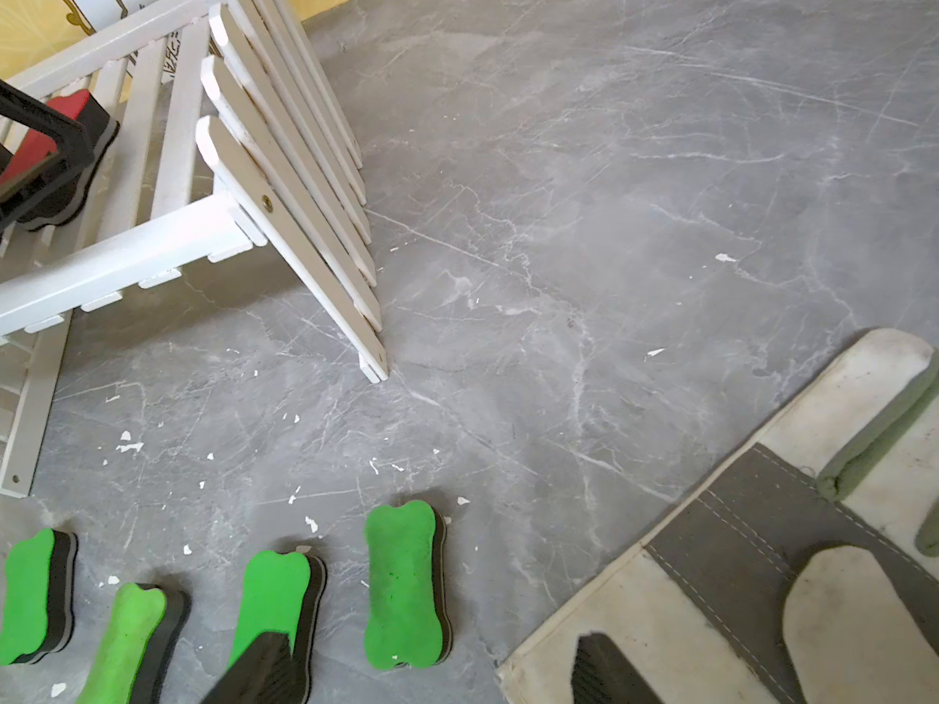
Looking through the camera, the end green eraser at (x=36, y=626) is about 292 mm away.
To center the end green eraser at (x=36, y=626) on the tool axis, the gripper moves 232 mm left and 165 mm down.
